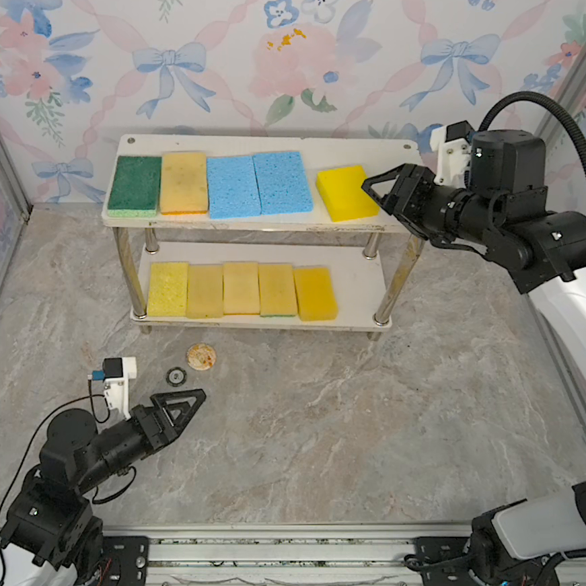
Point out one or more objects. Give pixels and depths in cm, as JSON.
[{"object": "yellow sponge near shelf", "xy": [317, 300], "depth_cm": 96.3}, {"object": "green scouring sponge", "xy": [136, 184], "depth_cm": 74.9}, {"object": "pale yellow sponge under stack", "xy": [183, 190], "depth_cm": 74.4}, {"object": "pale yellow centre sponge", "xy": [205, 283], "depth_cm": 99.1}, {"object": "yellow green-backed sponge", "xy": [276, 280], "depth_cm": 98.9}, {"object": "bright yellow cellulose sponge", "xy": [169, 294], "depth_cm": 97.6}]
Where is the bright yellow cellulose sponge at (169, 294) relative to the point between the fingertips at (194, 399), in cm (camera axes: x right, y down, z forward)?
-6.8, -14.1, 22.4
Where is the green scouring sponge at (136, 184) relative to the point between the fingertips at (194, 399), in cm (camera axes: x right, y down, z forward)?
-8.7, -32.2, -0.3
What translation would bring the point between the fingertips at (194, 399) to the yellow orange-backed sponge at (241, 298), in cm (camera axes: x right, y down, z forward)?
7.2, -13.5, 21.1
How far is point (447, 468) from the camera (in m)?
0.850
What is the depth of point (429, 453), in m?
0.867
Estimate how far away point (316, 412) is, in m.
0.909
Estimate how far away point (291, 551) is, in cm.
77.1
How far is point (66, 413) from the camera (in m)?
0.611
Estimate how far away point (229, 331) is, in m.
1.011
